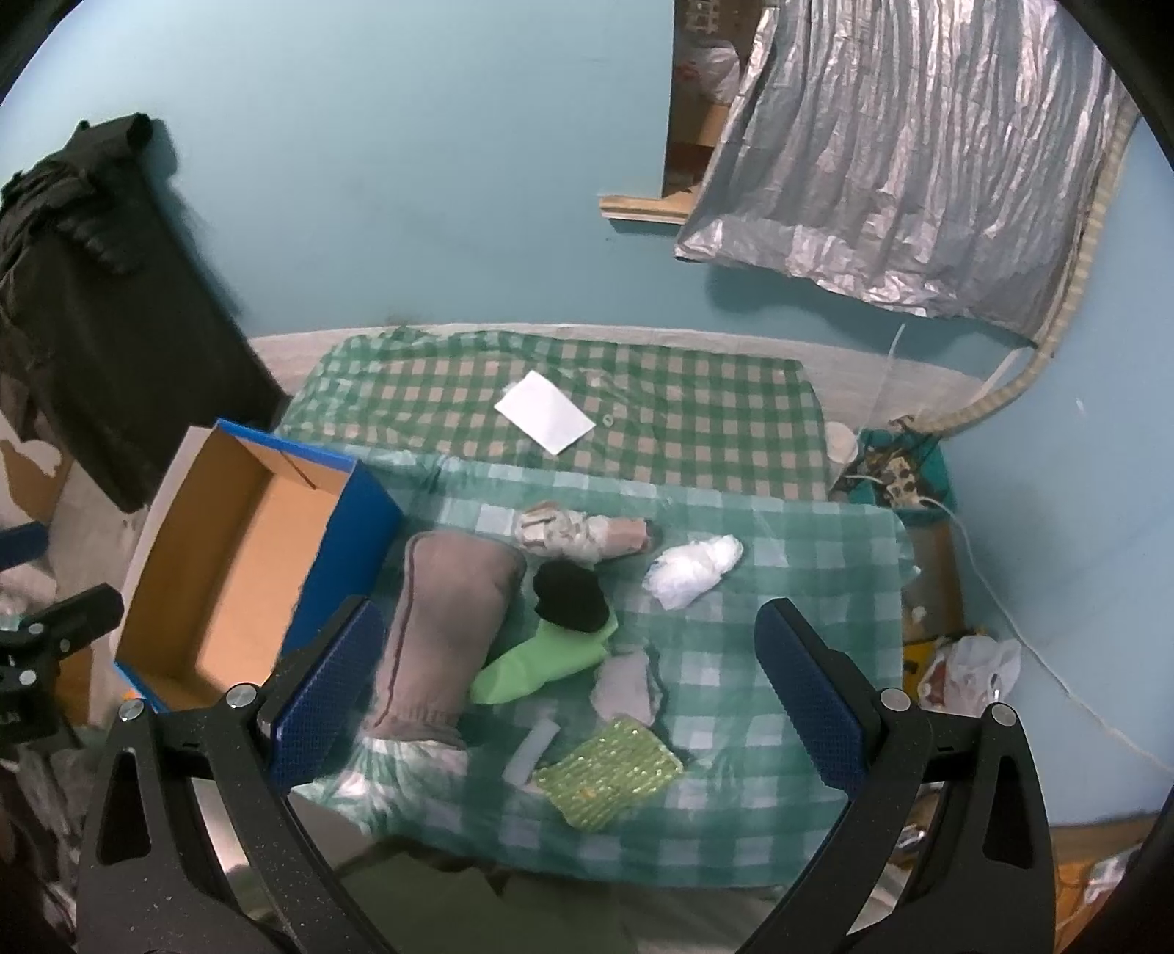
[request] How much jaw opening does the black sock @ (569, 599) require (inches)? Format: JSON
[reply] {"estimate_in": 2.8}
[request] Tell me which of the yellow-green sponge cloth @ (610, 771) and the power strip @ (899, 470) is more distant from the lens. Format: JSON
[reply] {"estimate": "power strip"}
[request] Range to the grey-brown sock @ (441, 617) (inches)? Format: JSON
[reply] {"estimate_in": 14.6}
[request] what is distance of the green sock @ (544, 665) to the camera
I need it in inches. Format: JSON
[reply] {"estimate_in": 14.4}
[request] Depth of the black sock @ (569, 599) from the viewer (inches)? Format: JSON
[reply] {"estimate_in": 14.5}
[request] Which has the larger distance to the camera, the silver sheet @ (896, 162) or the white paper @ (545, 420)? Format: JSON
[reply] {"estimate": "white paper"}
